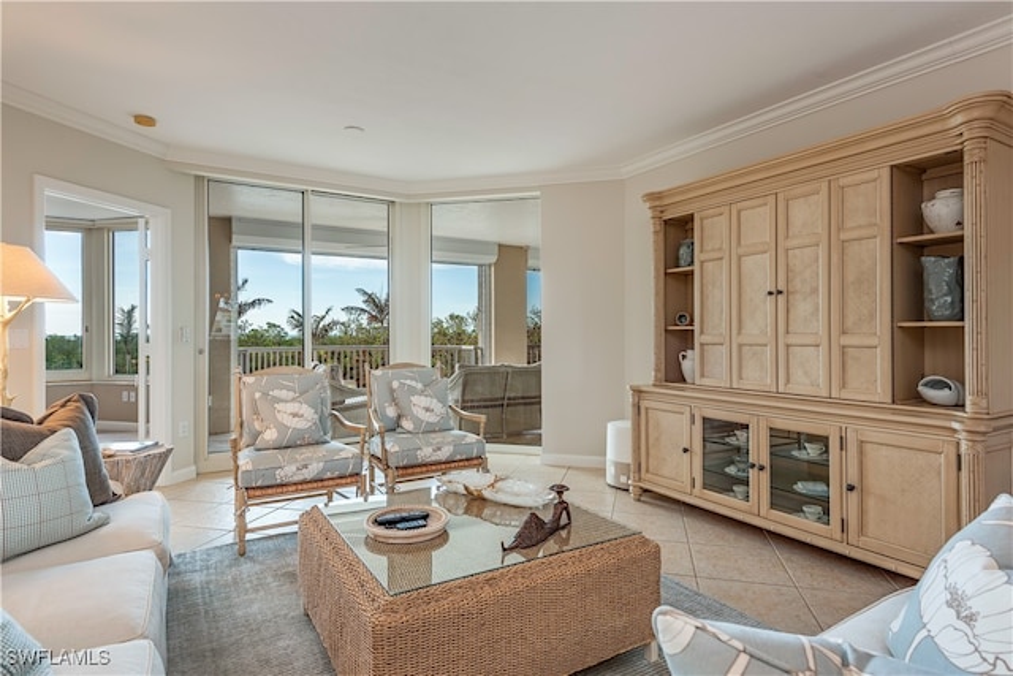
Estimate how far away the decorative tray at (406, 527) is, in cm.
199.5
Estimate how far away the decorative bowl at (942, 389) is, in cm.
257.4
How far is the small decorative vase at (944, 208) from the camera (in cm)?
254.6
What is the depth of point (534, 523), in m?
2.01
